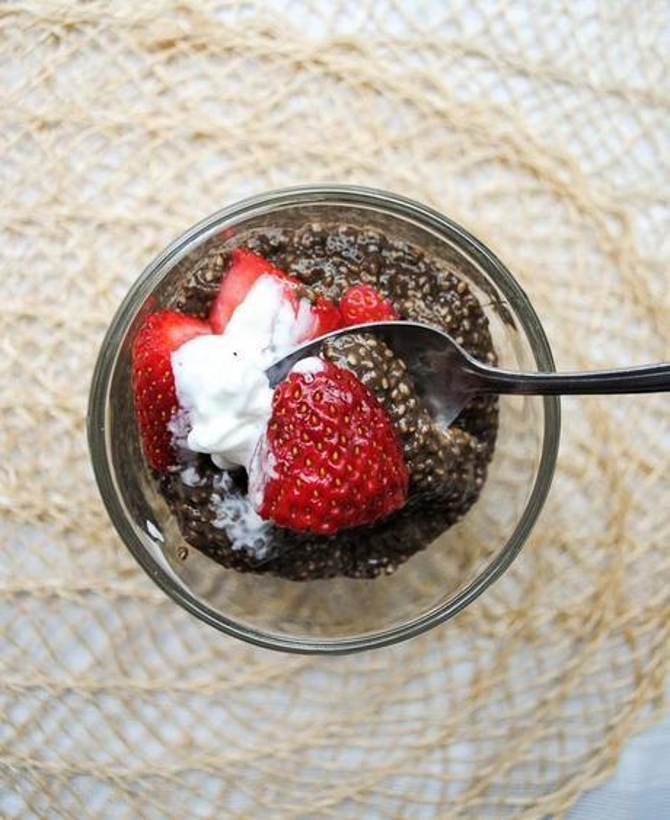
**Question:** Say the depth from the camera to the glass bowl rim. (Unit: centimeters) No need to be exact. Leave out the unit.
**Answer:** 36

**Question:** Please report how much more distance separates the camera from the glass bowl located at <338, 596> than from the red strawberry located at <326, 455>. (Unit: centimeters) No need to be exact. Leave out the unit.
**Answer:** 6

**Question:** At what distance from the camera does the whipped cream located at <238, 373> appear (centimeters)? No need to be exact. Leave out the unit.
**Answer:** 31

